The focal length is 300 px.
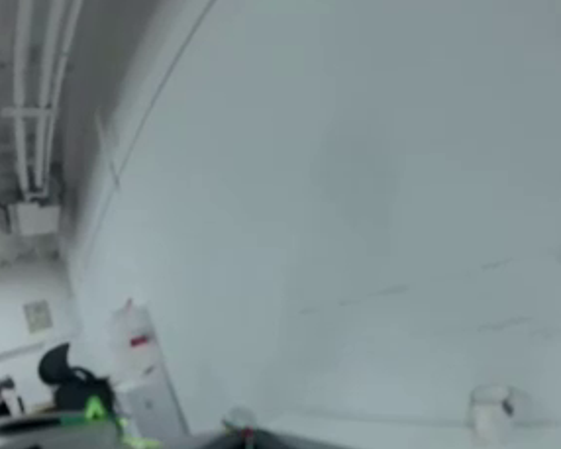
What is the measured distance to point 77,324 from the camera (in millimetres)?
5107

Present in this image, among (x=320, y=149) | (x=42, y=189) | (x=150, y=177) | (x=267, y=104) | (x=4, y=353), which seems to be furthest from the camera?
(x=4, y=353)

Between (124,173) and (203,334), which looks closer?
(203,334)

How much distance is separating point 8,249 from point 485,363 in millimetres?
6423

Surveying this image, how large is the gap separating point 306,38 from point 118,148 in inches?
57.96

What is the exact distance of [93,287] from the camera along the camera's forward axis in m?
3.02

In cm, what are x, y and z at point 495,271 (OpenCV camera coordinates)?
(36.9, 6.6, 45.4)

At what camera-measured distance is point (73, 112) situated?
268.0 cm

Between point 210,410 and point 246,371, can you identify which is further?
point 210,410

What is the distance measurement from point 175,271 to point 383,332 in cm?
100.4

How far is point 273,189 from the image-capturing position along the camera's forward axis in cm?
81.3

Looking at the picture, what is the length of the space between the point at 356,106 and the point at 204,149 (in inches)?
23.05

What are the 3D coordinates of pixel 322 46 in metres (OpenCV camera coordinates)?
(0.101, -0.410, 0.656)

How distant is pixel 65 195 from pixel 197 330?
11.664 feet

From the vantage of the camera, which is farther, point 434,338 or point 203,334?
point 203,334

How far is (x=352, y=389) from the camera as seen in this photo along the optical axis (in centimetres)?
66.3

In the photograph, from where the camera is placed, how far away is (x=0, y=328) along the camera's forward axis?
3967mm

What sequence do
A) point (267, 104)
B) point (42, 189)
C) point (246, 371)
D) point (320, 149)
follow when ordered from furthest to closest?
point (42, 189), point (246, 371), point (267, 104), point (320, 149)

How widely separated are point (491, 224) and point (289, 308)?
1.762ft

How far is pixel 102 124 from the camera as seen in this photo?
1.91 metres

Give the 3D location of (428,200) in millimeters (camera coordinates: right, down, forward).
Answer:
(272, -49, 535)

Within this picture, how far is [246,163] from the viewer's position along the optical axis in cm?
88.5

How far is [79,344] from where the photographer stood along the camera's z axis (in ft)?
16.34
